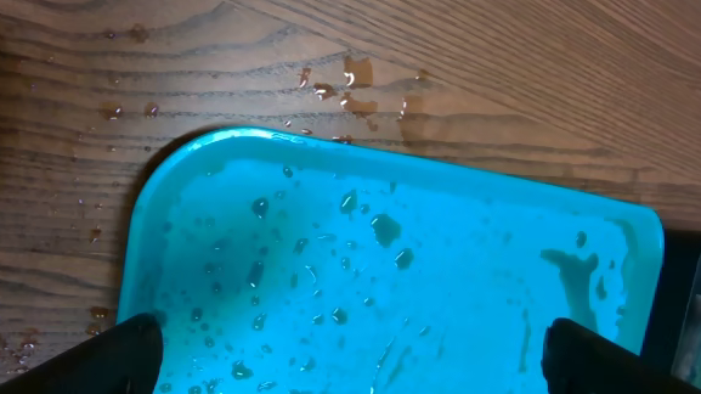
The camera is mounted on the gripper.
Give the depth of point (410, 333) relative to the camera. Report lengths in cm. No need to be exact.
Answer:
25 cm
Quick one: point (456, 135) nearer the lens than point (214, 253)?
Answer:
no
Let me know the depth of point (108, 21). Report lengths in cm. No need to be exact.
Answer:
16 cm
I need to know: is point (411, 328) over 54 cm from the camera?
Answer:
no
